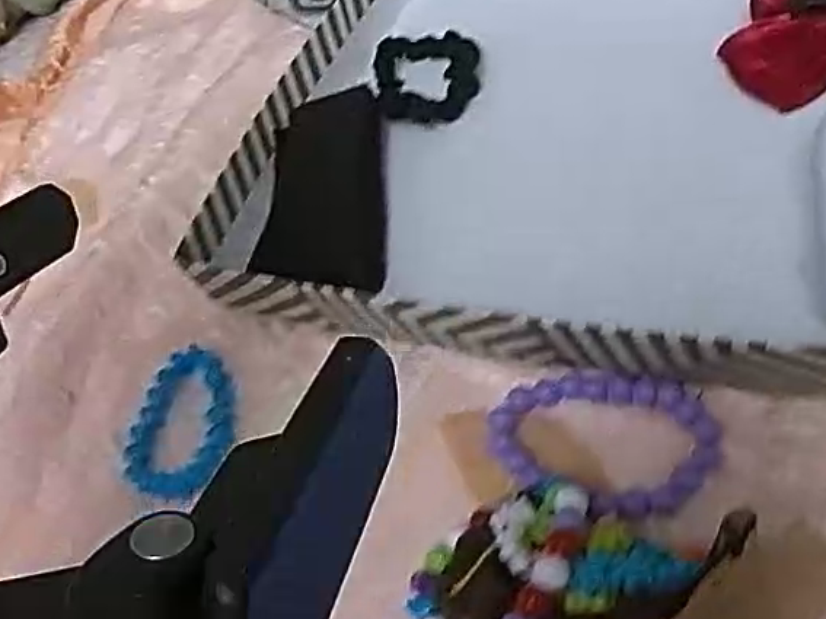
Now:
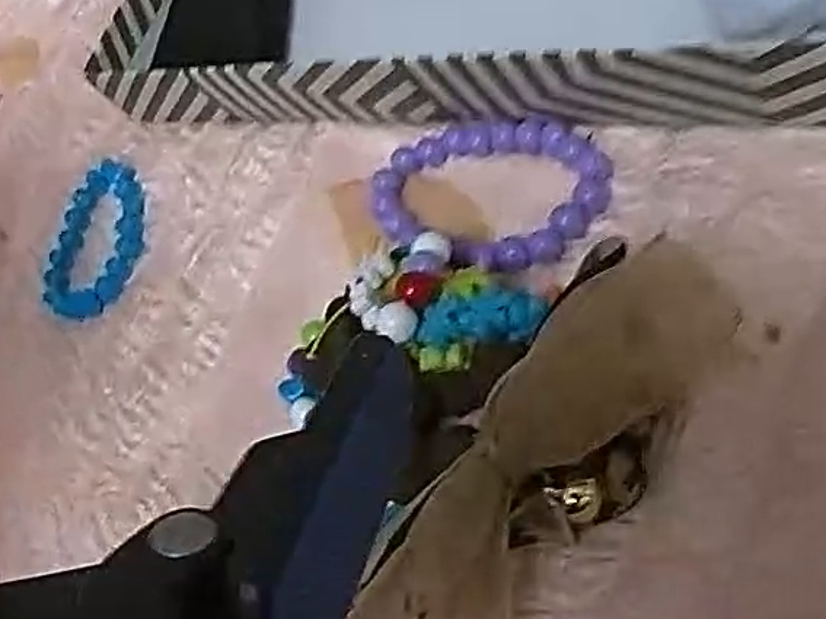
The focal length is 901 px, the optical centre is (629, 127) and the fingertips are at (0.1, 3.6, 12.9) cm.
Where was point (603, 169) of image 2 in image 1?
[715, 431]
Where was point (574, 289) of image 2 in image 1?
[718, 561]
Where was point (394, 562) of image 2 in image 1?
out of view
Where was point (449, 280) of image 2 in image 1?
[592, 534]
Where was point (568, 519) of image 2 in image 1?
out of view
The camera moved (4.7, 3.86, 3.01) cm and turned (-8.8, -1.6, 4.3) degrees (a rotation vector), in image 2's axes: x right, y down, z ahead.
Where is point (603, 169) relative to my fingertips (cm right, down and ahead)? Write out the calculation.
Match in image 1: (715, 431)
Lens distortion: small
With the camera's turn undone = (715, 431) rotated by (8.8, 1.6, -4.3) degrees = (753, 276)
Parallax in x = 753 − 603 = 150 px
Pixels from centre = 753 − 629 = 124 px
Depth = (focal length × move right − pixels from centre × move ahead) ÷ parallax = (901 × 4.7 − 124 × 3.01) ÷ 150 = (4234.7 − 373.24) ÷ 150 = 3861.46 ÷ 150 = 25.7 cm
Right of the camera = (x − centre x) × depth ÷ focal length = (603 − 629) × 25.7 ÷ 901 = -0.7 cm
Down from the camera = (y − centre y) × depth ÷ focal length = (169 − 127) × 25.7 ÷ 901 = 1.2 cm
Offset = (right, down, depth) − fingertips = (-0.7, 1.2, 25.7) − (0.1, 3.6, 12.9) = (-0.8, -2.4, 12.8) cm
Between the fingers? no
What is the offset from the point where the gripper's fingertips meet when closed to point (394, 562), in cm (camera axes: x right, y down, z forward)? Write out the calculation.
Match in image 1: out of view, so can't triangulate
Depth ≈ 16.2 cm
Right of the camera ≈ -4.8 cm
Down from the camera ≈ 8.8 cm
Offset = (right, down, depth) − fingertips = (-4.8, 8.8, 16.2) − (0.1, 3.6, 12.9) = (-4.9, 5.2, 3.3) cm
Between the fingers? no
